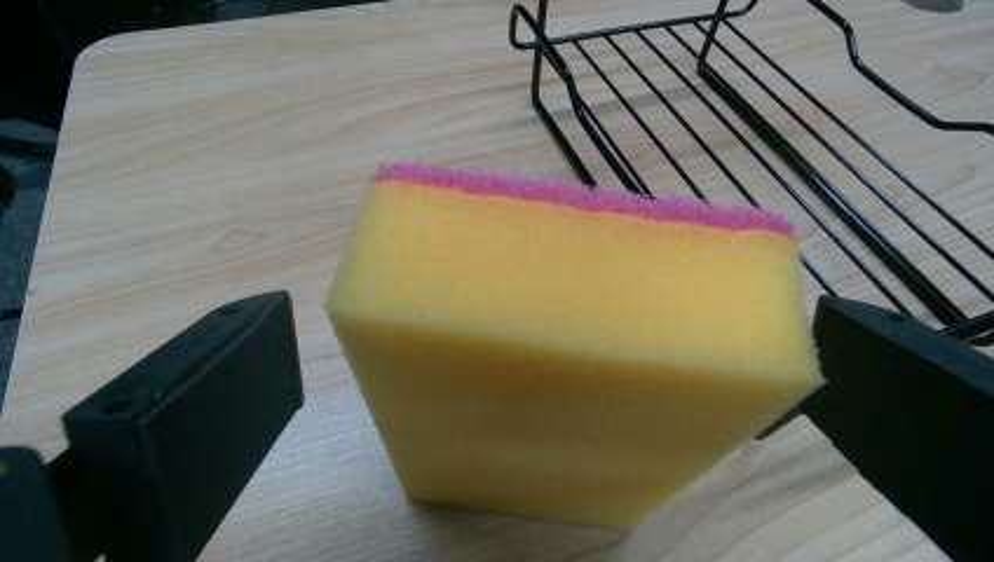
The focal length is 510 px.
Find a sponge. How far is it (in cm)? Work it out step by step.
Position in the image: (570, 319)
Edges: (333, 321), (814, 386)
Size in the image = √((814 − 333)² + (386 − 321)²) = 485 px
Real size ≈ 6.7 cm
Distance from the camera = focal length × real size / size in the image = 510 × 6.7 / 485 = 7.0 cm
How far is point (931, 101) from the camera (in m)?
0.291
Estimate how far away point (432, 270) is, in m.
0.074
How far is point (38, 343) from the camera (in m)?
0.181
